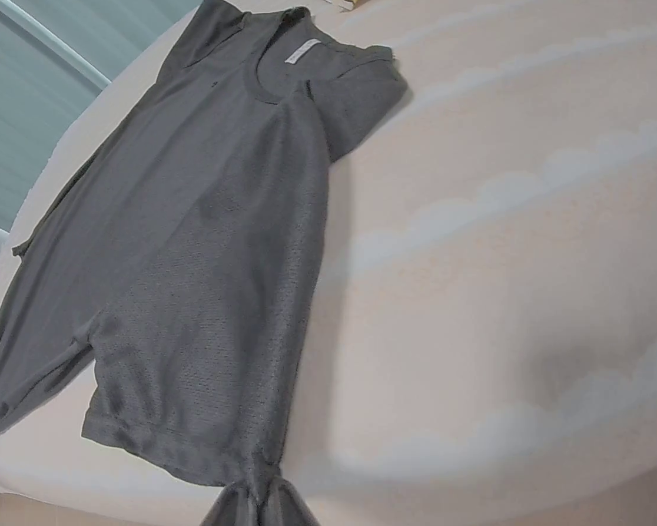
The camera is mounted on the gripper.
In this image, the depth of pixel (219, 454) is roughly 0.09 m.
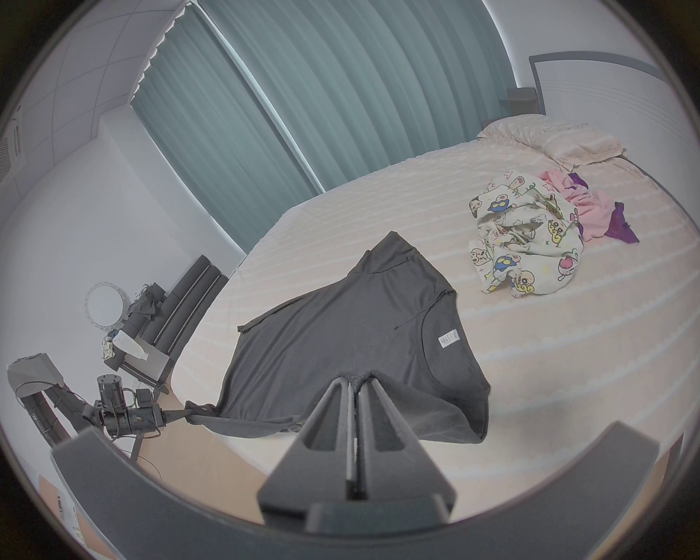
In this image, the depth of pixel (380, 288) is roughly 0.41 m.
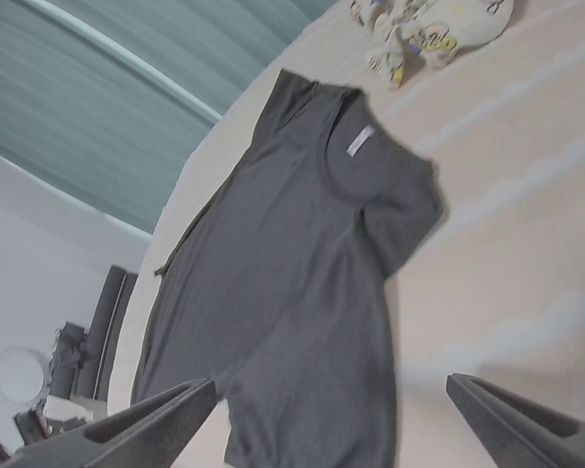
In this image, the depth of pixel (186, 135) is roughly 1.75 m.
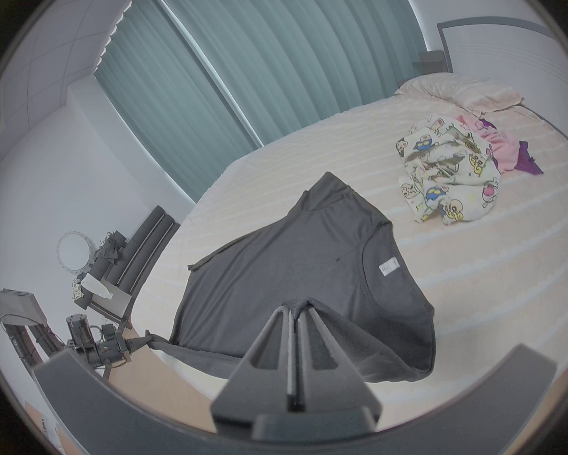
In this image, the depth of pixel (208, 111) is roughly 1.37 m.
